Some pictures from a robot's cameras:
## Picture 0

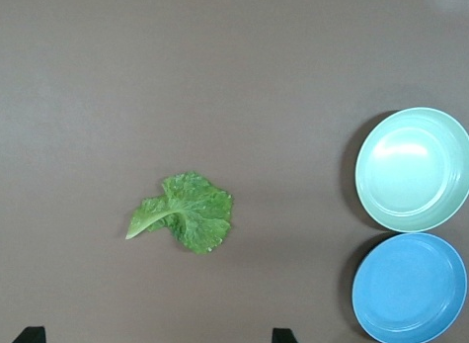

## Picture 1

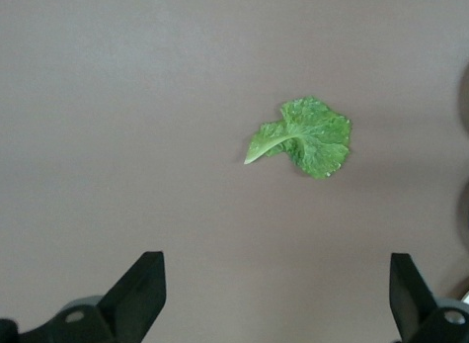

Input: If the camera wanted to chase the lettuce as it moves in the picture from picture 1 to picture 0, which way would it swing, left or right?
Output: left
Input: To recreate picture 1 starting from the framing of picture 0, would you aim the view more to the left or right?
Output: left
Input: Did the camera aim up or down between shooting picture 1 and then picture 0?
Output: up
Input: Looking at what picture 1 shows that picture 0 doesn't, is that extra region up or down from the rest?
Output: down
